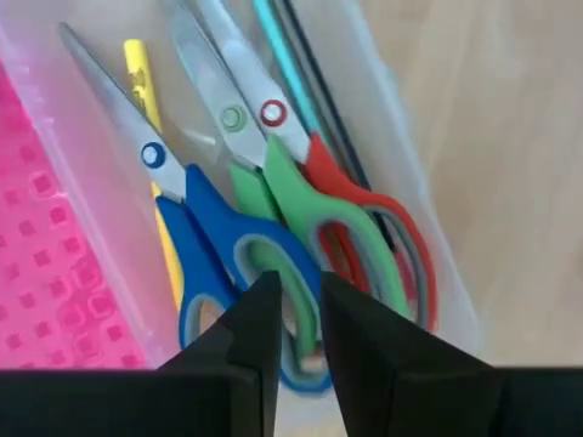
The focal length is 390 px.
| the surface at (207, 157) depth | 17.2 centimeters. |
| true distance the surface at (153, 145) to the surface at (527, 49) | 15.9 centimeters. |
| the surface at (527, 49) z-depth | 16.8 centimeters. |
| camera range to the surface at (522, 179) | 17.5 centimeters. |
| the surface at (153, 145) camera depth | 16.1 centimeters. |
| sensor-to-surface at (541, 300) distance | 18.2 centimeters. |
| point-to-point distance the surface at (522, 179)–the surface at (407, 153) | 5.0 centimeters. |
| depth at the surface at (407, 153) | 17.7 centimeters. |
